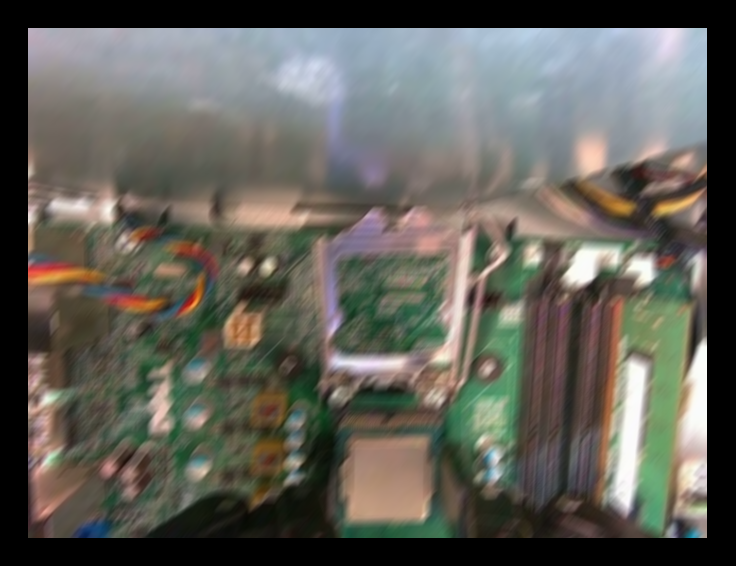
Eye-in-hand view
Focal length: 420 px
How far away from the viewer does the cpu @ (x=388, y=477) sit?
14.8 centimetres

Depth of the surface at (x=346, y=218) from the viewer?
15.8 centimetres

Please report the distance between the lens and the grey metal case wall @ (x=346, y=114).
4.4 centimetres

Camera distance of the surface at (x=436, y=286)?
15.6 centimetres

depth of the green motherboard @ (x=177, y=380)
15.4 centimetres

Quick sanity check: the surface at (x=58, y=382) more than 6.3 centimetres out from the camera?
yes

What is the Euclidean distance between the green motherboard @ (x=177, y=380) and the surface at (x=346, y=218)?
8.7 centimetres

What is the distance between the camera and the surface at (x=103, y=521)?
15.5 centimetres

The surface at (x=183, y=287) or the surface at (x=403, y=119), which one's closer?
the surface at (x=403, y=119)

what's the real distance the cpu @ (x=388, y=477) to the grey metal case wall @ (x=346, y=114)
13.5 centimetres

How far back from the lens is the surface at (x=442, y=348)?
15.1 centimetres

